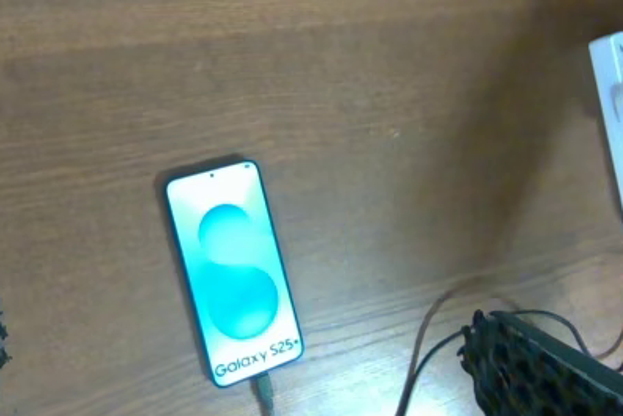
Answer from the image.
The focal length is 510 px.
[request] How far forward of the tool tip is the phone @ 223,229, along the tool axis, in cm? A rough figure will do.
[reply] 25
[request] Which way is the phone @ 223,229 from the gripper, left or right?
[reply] left
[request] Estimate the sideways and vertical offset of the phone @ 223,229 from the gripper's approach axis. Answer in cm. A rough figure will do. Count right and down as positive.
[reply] -1, 15
